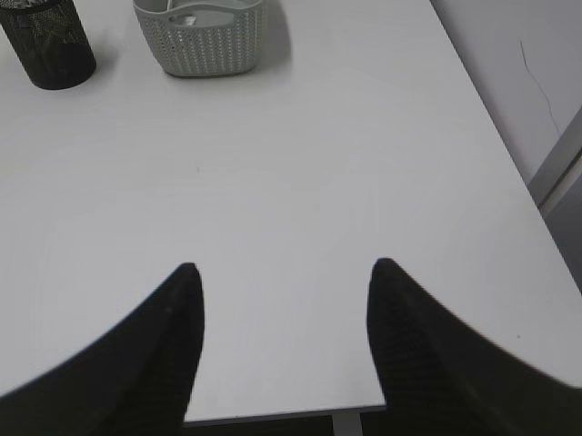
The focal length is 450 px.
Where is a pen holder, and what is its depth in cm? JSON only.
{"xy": [48, 44], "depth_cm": 48.2}
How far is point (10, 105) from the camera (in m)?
0.50
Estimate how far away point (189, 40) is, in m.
0.48
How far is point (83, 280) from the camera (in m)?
0.37
